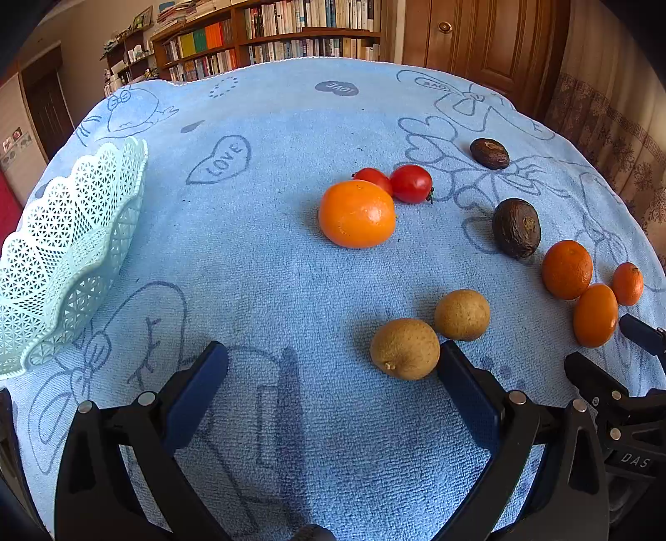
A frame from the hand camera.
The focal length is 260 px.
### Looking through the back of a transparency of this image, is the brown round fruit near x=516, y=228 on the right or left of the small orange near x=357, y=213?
left

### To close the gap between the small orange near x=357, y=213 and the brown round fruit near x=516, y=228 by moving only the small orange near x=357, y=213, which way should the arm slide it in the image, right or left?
right

